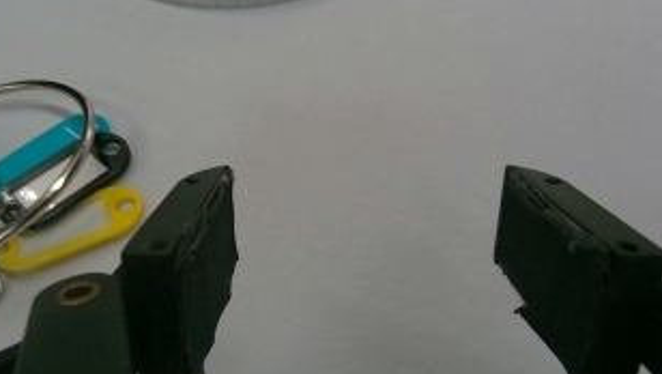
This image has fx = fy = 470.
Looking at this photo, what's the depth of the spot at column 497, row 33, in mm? 220
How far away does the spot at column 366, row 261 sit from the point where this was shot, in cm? 15.8
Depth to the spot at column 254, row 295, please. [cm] 15.1
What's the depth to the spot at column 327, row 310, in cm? 14.8
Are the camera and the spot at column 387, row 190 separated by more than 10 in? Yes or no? no
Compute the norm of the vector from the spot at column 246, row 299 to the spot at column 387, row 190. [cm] 6.3
